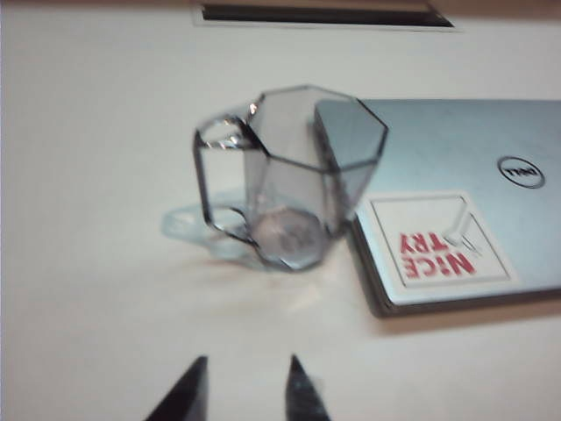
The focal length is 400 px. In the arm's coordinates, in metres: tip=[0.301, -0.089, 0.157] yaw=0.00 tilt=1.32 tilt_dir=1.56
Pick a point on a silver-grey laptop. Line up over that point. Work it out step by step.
Silver-grey laptop: at (457, 227)
Going straight down, the gripper lands: below the picture
Gap right in the picture ≈ 0.141 m
Gap up in the picture ≈ 0.165 m
Picture right, in the arm's axes = (cos(yaw), sin(yaw)) = (cos(0.00), sin(0.00)) = (1.000, 0.000)
Picture up, in the arm's axes = (-sin(yaw), cos(yaw)) = (0.000, 1.000)
Move = gap right * picture right + gap up * picture up = 0.141 * (1.000, 0.000) + 0.165 * (0.000, 1.000) = (0.141, 0.165) m
Goal = tip + move = (0.301, -0.089) + (0.141, 0.165) = (0.442, 0.076) m
Length of the move = sqrt(0.141^2 + 0.165^2) = 0.217 m
Lined up already (within 0.02 m)? 0.217 >= 0.02, so no
